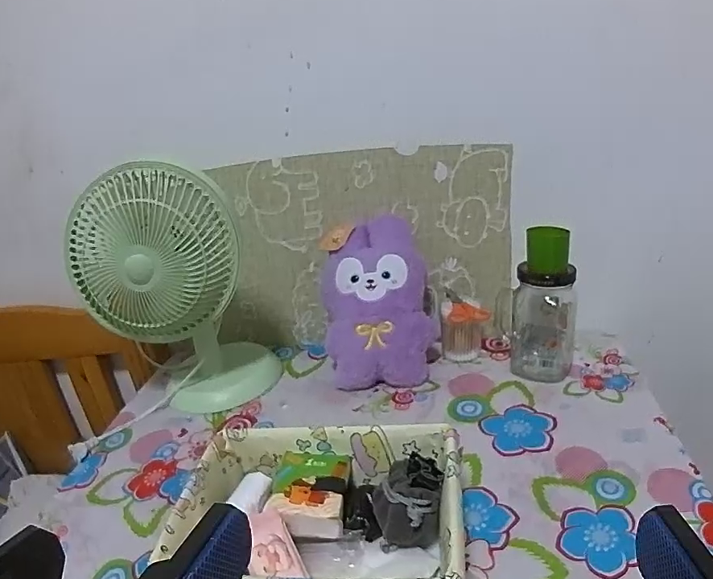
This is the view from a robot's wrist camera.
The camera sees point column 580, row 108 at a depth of 58.9 centimetres.
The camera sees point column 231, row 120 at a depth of 66.8 centimetres.
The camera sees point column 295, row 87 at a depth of 64.1 centimetres.
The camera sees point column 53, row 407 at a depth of 86.6 centimetres.
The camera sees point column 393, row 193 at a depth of 67.2 centimetres.
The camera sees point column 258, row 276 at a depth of 74.2 centimetres.
